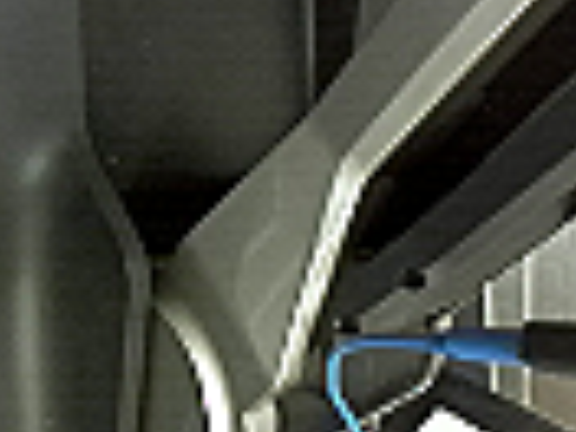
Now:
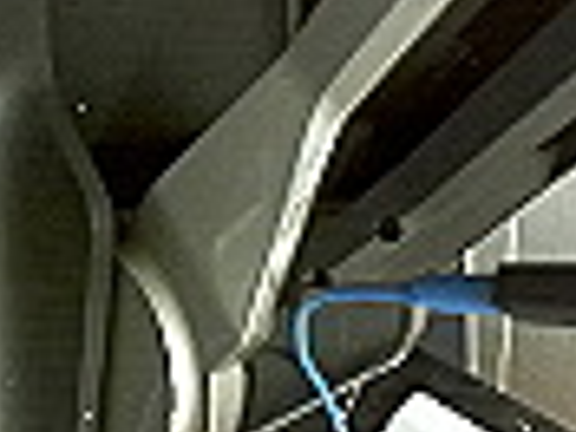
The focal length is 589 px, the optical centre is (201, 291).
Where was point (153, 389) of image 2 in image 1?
[187, 421]
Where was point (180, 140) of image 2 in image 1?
[203, 181]
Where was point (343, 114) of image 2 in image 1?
[370, 168]
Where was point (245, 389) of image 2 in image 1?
[277, 425]
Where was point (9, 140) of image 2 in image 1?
[48, 196]
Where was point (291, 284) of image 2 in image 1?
[320, 329]
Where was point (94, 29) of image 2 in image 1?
[122, 83]
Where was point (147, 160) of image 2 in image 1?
[172, 202]
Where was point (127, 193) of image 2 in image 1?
[159, 239]
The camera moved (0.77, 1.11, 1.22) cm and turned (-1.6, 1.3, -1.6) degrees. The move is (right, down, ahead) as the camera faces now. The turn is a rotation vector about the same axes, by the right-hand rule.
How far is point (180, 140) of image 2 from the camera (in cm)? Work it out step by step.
Same point in image 1: (203, 181)
Lens distortion: small
Without the rotation = (203, 181) rotated by (1.6, -1.3, 1.6) degrees = (193, 164)
Parallax in y = 164 - 140 = 24 px
Pixels from centre = 164 - 291 = -127 px
Depth = (focal length * move down - pixels from centre * move ahead) / parallax = (589 * 1.11 - (-127) * 1.22) / 24 = (653.79 - (-154.94)) / 24 = 808.73 / 24 = 33.7 cm
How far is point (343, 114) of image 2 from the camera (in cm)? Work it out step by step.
Same point in image 1: (370, 168)
Lens distortion: small
Without the rotation = (370, 168) rotated by (1.6, -1.3, 1.6) degrees = (360, 156)
Parallax in y = 156 - 114 = 42 px
Pixels from centre = 156 - 291 = -135 px
Depth = (focal length * move down - pixels from centre * move ahead) / parallax = (589 * 1.11 - (-135) * 1.22) / 42 = (653.79 - (-164.7)) / 42 = 818.49 / 42 = 19.5 cm
